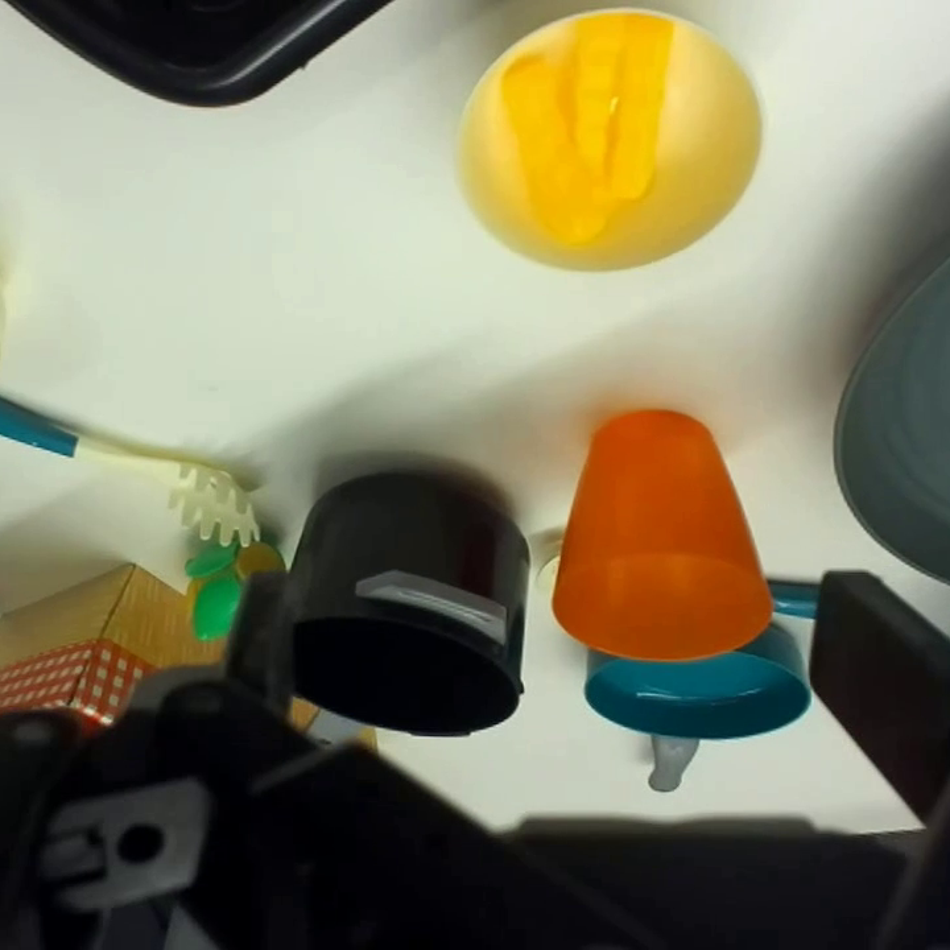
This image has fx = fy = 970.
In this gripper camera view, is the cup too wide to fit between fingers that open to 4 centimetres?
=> Yes.
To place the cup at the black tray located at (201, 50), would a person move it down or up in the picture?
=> Up.
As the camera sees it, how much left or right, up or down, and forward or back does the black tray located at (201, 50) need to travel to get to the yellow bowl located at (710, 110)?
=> 14.3 centimetres to the right, 2.0 centimetres down, 0.8 centimetres back.
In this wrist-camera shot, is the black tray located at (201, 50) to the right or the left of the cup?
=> Left.
